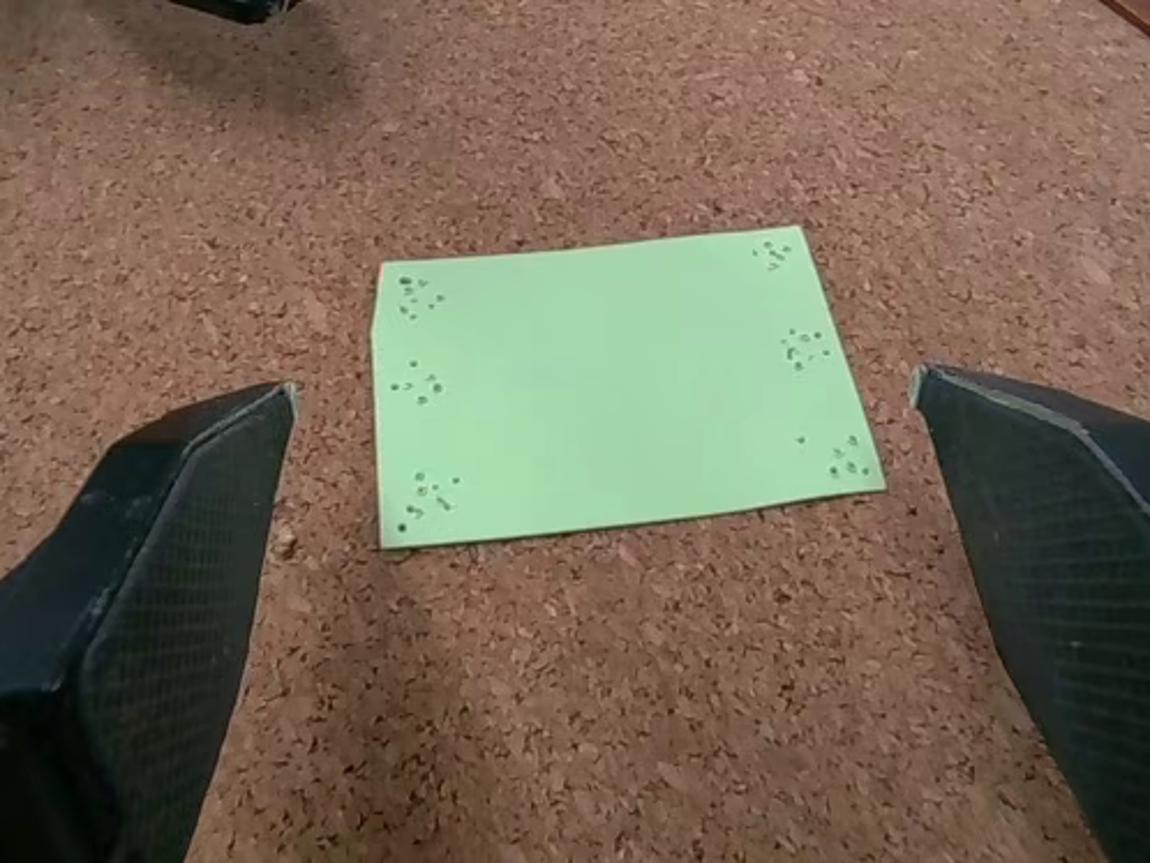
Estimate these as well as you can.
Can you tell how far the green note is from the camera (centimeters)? 14.2
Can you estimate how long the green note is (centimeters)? 7.4
